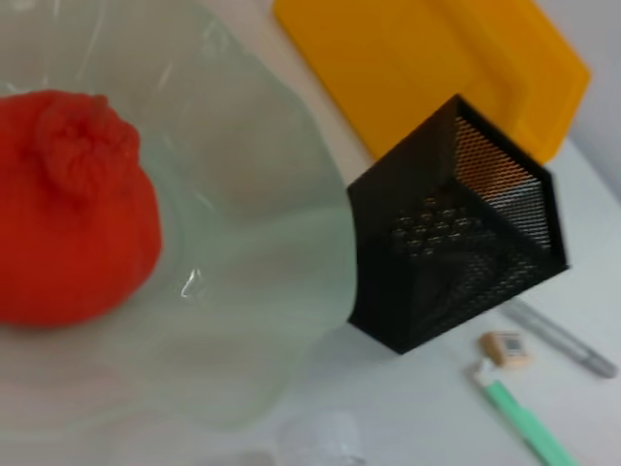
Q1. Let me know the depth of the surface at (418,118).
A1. 39 cm.

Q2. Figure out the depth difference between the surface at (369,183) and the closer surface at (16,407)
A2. 11 cm.

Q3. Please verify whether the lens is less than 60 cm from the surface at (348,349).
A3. Yes.

